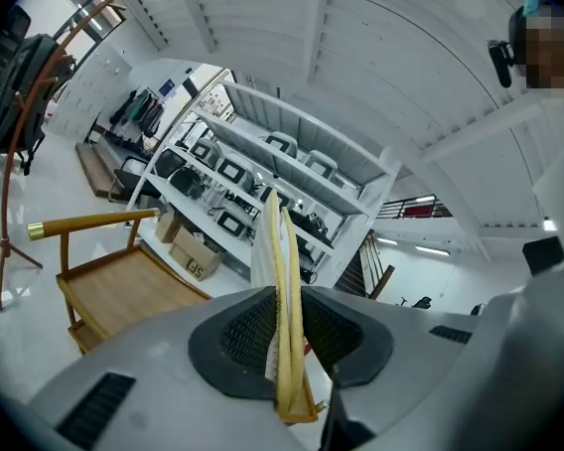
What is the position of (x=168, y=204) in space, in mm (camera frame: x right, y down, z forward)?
(-1058, -183, 1202)

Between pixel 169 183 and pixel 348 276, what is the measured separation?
14.834ft

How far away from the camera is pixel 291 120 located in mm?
1238

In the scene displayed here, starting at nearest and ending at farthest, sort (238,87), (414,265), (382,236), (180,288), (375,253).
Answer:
(180,288)
(238,87)
(414,265)
(375,253)
(382,236)

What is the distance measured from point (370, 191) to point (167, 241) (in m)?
2.089

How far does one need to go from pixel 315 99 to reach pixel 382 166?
1372 mm

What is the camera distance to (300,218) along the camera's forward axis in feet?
4.415

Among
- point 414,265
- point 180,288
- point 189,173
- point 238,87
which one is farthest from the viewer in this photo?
point 414,265

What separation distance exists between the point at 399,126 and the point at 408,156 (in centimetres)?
41.9

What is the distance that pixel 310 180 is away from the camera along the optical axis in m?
1.266

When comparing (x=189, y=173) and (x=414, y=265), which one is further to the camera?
(x=414, y=265)

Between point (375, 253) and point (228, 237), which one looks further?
point (375, 253)

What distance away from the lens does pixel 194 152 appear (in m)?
1.312

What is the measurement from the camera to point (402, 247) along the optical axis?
453.1 cm

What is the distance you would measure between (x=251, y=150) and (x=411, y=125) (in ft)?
6.542

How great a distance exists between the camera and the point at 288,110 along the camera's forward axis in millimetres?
1083

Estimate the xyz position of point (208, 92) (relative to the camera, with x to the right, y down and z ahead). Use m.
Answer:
(-0.742, -1.291, 1.078)

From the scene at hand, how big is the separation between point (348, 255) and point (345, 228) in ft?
1.787

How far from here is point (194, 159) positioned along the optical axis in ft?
3.516

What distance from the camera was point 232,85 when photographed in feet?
3.534

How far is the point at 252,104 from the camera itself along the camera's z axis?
127.7cm

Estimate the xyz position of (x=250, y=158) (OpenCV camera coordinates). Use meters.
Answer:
(-0.372, -0.786, 1.647)

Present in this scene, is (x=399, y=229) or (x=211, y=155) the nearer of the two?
(x=211, y=155)
